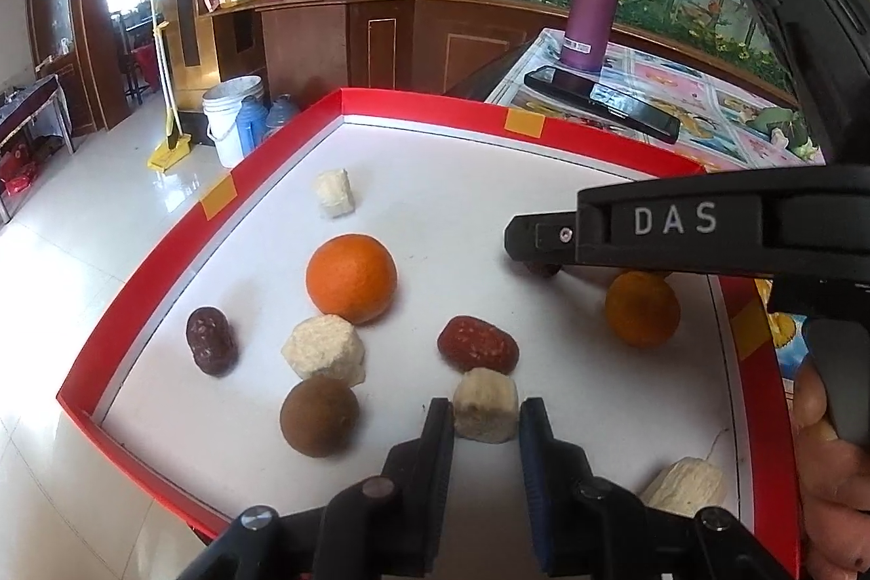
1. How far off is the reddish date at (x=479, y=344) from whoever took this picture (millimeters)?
131 mm
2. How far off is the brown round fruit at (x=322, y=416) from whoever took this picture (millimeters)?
106 mm
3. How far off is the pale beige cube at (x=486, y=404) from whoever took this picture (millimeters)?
114 mm
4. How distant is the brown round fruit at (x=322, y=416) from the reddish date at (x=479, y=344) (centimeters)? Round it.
5 cm
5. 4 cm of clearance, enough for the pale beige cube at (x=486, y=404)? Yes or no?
yes
